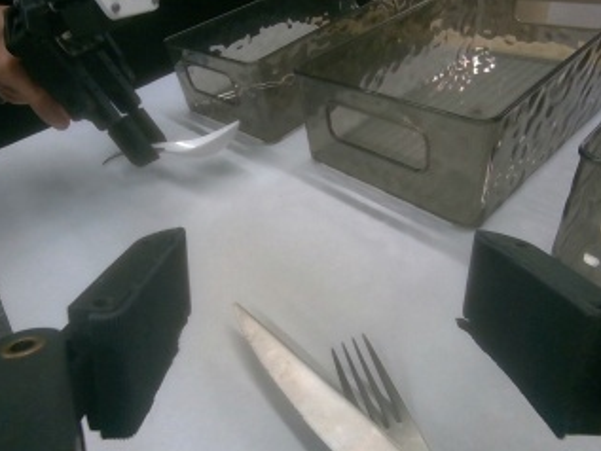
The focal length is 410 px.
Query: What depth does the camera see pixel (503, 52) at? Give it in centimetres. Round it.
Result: 43cm
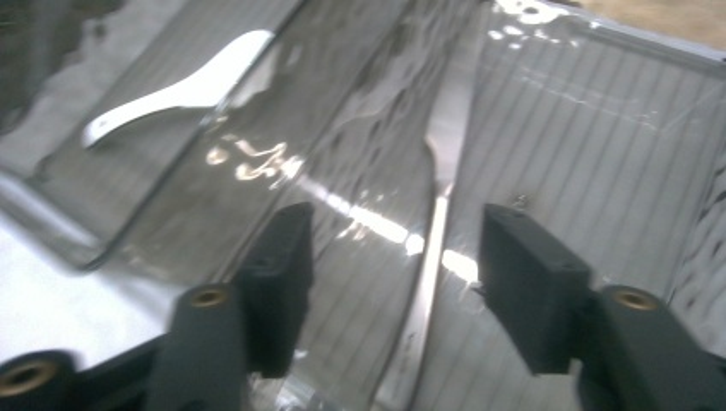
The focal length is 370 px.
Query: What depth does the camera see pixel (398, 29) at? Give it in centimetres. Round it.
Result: 15cm
